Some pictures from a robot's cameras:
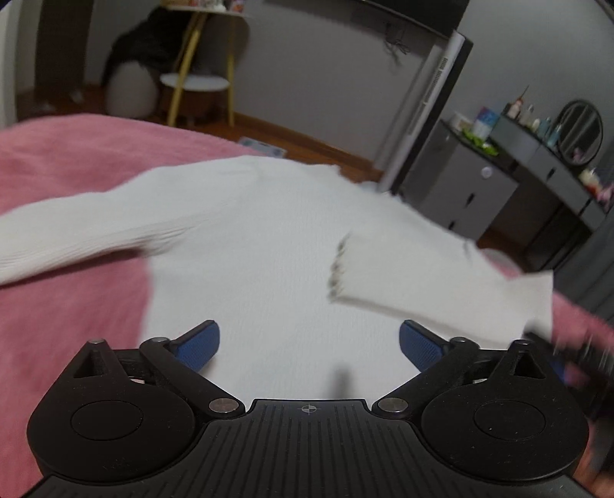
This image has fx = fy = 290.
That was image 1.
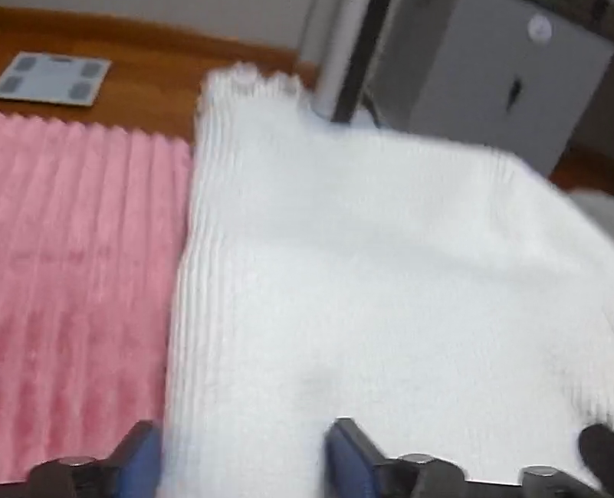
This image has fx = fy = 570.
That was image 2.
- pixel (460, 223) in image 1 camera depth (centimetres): 127
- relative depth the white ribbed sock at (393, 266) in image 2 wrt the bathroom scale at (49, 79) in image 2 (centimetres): -103
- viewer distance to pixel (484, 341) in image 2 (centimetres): 21
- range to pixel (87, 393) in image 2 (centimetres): 18
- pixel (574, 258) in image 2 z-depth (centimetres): 25
